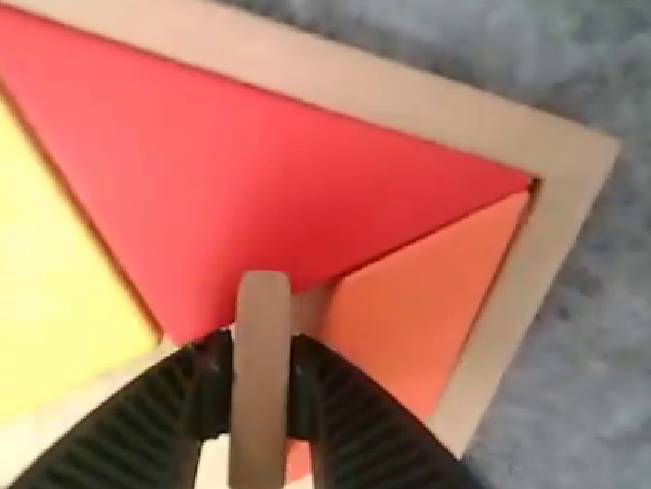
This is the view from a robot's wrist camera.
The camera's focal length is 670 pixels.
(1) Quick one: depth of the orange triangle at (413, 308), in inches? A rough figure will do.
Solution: 5 inches.
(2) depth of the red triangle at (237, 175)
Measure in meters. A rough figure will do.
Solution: 0.12 meters.
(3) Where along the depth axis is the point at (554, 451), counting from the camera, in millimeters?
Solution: 151 millimeters.
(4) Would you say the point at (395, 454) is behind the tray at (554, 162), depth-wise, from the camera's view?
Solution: No.
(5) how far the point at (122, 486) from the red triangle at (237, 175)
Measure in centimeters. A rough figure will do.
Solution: 5 centimeters.
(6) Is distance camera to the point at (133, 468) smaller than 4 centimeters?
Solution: No.
